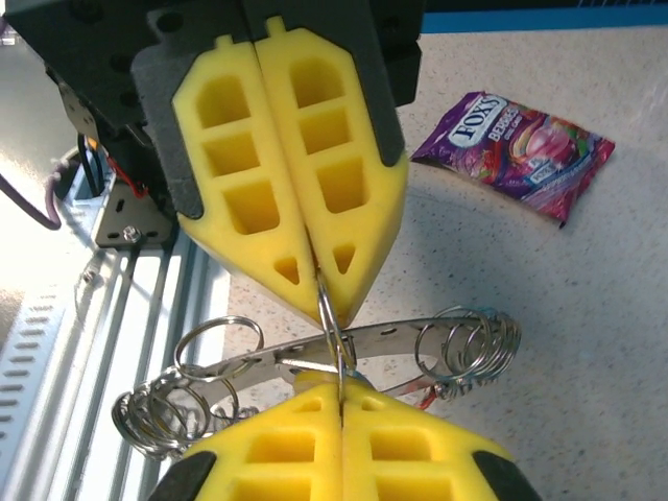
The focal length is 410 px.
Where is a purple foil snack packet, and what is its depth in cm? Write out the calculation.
Location: (525, 151)
Opposite edges: (440, 120), (590, 182)
Apparent span = sqrt((590 - 440)**2 + (182 - 120)**2) = 162 px
Real span ~ 16.1 cm
Depth = focal length * real span / apparent span = 410 * 16.1 / 162 = 40.7 cm
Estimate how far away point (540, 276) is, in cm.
35.2
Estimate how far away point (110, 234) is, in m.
0.370
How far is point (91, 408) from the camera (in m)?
0.294
